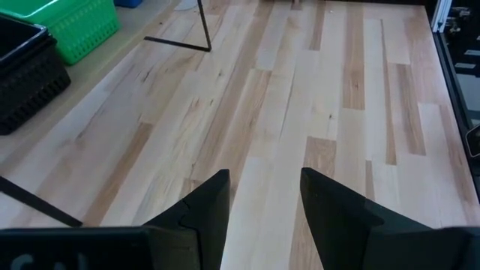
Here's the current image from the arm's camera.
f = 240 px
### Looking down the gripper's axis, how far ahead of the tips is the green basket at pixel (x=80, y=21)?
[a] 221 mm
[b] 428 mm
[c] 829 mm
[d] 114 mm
a

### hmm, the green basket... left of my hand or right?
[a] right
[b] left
b

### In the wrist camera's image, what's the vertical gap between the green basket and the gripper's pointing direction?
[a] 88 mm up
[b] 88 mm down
a

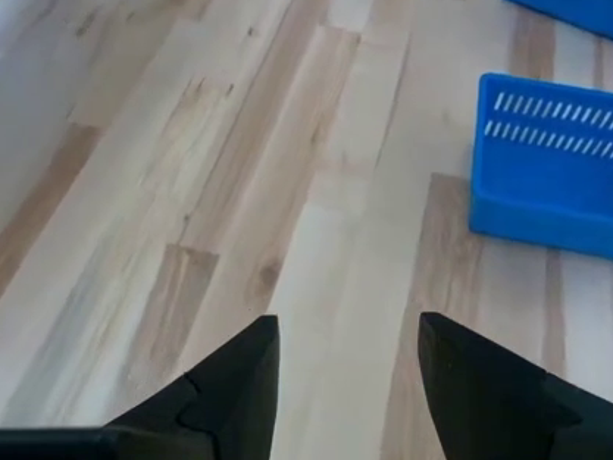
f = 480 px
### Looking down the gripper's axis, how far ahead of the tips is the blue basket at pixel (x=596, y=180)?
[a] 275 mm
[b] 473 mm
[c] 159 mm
a

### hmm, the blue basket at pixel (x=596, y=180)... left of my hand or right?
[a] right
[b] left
a

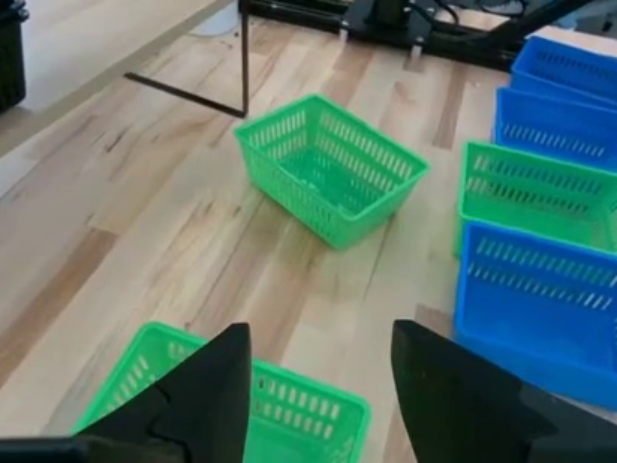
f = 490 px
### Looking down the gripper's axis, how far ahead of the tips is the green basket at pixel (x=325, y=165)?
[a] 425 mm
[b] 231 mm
a

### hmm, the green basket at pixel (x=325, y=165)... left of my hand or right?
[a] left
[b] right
b

